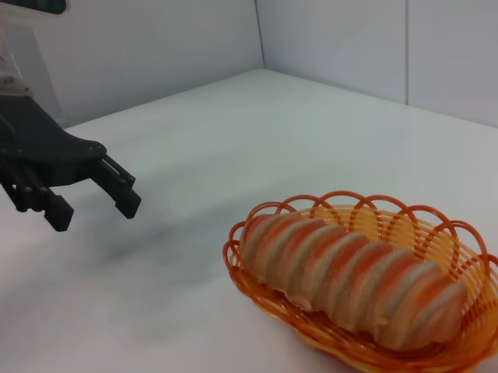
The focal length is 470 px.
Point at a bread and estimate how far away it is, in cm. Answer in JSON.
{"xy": [372, 287], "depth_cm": 26.6}
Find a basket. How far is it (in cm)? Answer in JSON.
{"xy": [434, 242], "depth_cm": 31.8}
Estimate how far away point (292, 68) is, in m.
0.883
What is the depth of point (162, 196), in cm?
52.6
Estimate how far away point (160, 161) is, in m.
0.619
